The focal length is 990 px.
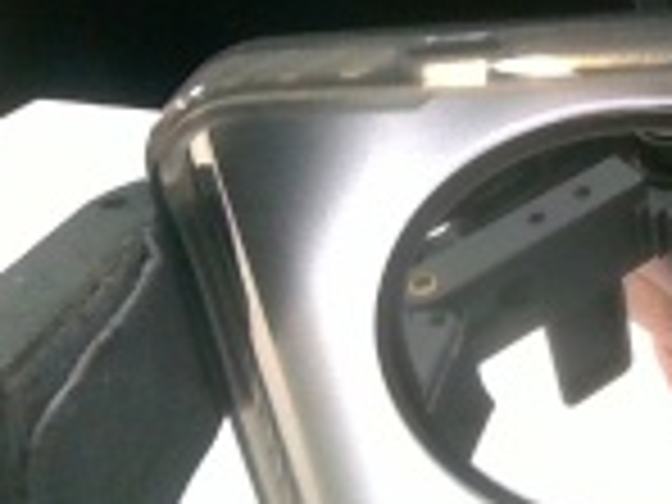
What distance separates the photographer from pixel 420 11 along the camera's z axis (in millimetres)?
1310

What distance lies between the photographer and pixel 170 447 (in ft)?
0.29

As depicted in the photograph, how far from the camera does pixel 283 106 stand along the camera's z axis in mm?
79

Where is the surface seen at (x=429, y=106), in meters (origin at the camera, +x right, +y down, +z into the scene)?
(0.007, -0.011, 0.077)

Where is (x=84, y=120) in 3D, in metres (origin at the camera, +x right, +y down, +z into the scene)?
(-0.138, -0.076, 0.592)

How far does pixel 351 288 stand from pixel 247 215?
1.0cm

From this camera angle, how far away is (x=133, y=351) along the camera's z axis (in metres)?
0.08

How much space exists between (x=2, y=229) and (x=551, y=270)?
0.36 metres

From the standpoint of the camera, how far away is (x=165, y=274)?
8.6 cm

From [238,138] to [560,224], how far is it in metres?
0.10

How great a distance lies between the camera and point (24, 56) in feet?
5.22

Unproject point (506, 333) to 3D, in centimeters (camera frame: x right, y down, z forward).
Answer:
(2.9, 1.4, 16.8)

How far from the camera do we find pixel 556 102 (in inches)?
2.95

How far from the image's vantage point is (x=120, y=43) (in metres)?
1.52

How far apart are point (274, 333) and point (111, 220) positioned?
18mm

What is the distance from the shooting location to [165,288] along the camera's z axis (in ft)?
0.28
